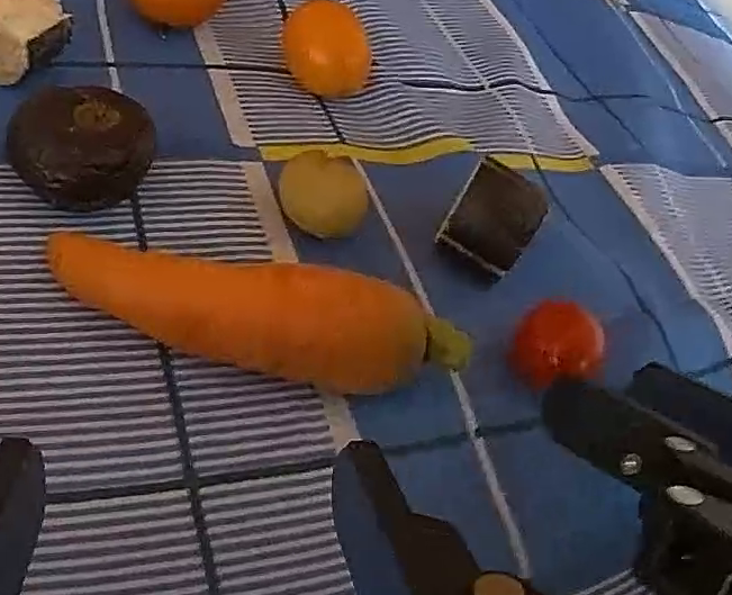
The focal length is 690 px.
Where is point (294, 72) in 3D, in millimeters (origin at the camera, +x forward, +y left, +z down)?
(250, 25, -84)

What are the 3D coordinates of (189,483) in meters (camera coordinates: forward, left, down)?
(0.151, 0.039, 0.043)

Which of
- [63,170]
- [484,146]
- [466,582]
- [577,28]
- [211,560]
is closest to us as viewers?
[466,582]

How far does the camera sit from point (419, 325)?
17.7 centimetres

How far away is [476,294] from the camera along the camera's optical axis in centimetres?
22.4

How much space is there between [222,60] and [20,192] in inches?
4.13

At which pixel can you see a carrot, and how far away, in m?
(258, 316), 0.162 m

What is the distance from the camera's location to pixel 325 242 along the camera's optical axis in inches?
8.43

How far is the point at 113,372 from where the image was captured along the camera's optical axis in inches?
6.28

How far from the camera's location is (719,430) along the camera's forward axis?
7.24 inches

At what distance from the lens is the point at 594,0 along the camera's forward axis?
43.2 centimetres

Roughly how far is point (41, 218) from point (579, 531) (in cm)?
17.8

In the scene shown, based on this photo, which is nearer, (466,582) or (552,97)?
(466,582)

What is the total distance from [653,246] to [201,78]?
0.653 feet

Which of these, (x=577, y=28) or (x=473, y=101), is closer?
(x=473, y=101)

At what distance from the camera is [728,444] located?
0.592 ft

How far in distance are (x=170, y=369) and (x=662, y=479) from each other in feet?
0.399

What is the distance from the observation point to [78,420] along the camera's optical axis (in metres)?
0.148

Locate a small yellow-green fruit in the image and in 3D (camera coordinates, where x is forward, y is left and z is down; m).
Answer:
[322,192], at (0.203, 0.013, -0.031)
